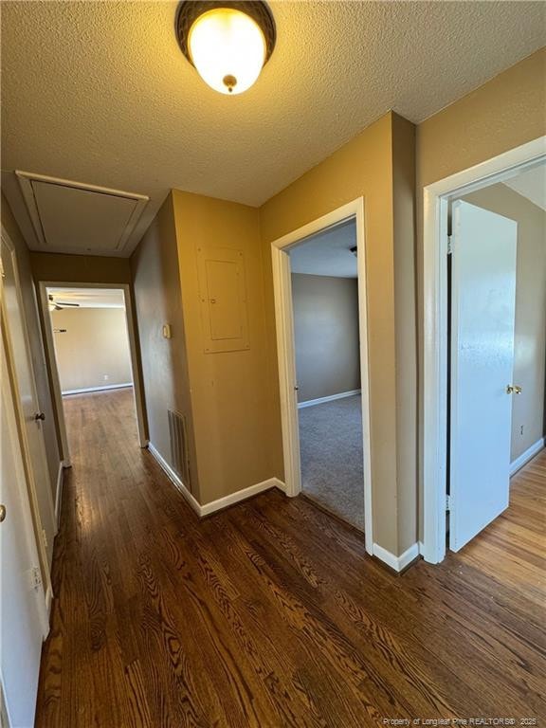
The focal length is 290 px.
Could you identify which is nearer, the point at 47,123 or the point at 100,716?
the point at 100,716

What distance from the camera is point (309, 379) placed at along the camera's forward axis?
18.4 feet

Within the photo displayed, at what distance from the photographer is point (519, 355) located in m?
2.54

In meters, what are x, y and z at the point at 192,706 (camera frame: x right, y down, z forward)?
(-0.31, 1.32, 1.11)

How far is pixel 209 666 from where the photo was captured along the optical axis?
125cm

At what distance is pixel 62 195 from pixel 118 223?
1.80ft

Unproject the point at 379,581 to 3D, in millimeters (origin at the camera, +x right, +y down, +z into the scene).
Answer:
(594, 1211, 1606)

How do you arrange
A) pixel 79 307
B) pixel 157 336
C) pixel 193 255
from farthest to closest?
pixel 79 307 → pixel 157 336 → pixel 193 255

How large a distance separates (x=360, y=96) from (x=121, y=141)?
3.98ft

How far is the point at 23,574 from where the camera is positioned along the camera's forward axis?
48.6 inches

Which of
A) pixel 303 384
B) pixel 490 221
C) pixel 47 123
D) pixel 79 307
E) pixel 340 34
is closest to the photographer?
pixel 340 34

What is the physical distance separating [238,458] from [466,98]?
8.53 feet

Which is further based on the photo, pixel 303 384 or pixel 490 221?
pixel 303 384

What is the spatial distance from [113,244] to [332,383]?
443 centimetres

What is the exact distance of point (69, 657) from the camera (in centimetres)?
132

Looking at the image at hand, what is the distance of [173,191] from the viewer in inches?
80.5

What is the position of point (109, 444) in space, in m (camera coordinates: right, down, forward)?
(-2.32, 1.14, 4.09)

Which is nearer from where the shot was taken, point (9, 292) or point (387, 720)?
point (387, 720)

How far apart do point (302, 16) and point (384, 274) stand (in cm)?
100

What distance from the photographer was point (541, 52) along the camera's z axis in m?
1.12

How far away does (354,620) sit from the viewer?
141 cm

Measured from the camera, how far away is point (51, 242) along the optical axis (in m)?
2.91

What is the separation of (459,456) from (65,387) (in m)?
9.44
